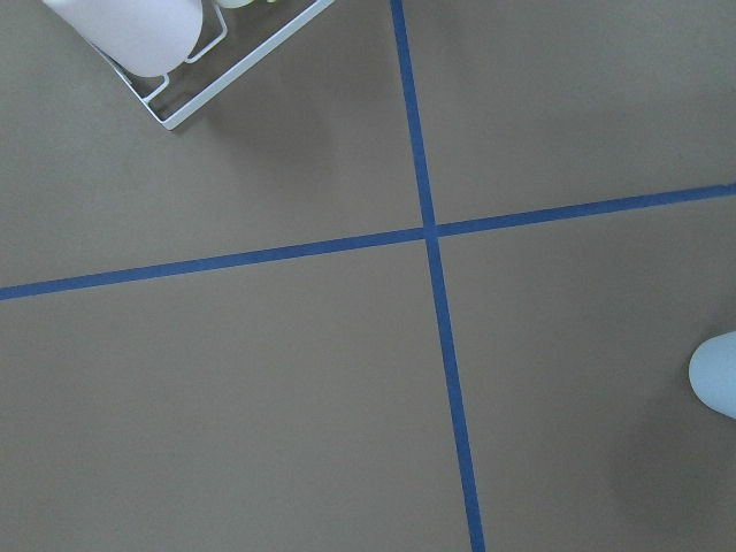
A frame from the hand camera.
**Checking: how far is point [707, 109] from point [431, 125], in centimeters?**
The distance separating point [707, 109] and point [431, 125] is roughly 22.1 cm.

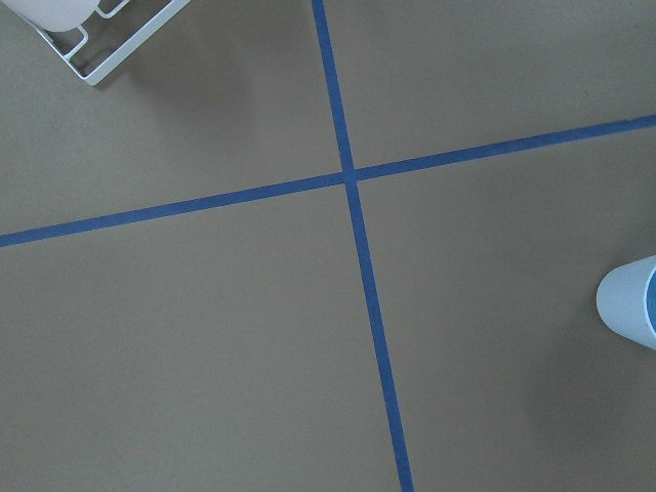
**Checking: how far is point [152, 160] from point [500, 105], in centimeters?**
The distance separating point [152, 160] and point [500, 105] is roughly 29.6 cm.

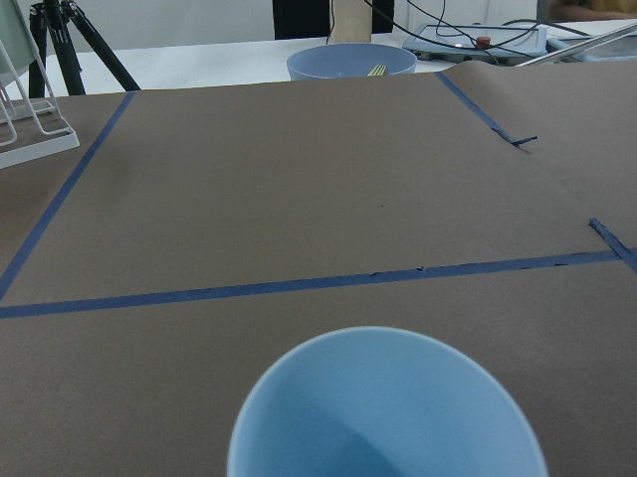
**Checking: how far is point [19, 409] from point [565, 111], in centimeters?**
The distance separating point [19, 409] and point [565, 111] is roughly 53.7 cm.

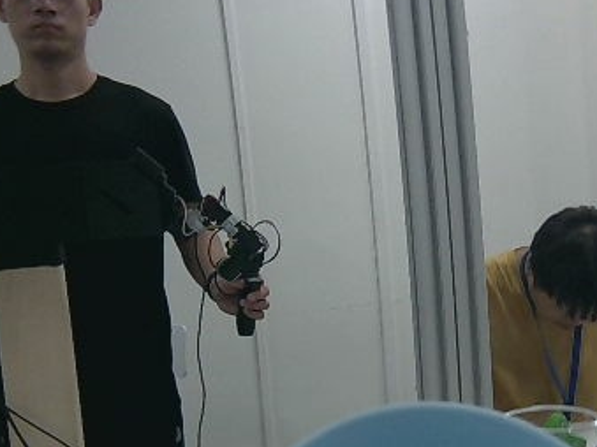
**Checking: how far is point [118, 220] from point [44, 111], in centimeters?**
The distance separating point [118, 220] and point [44, 111] is roughly 29.7 cm.

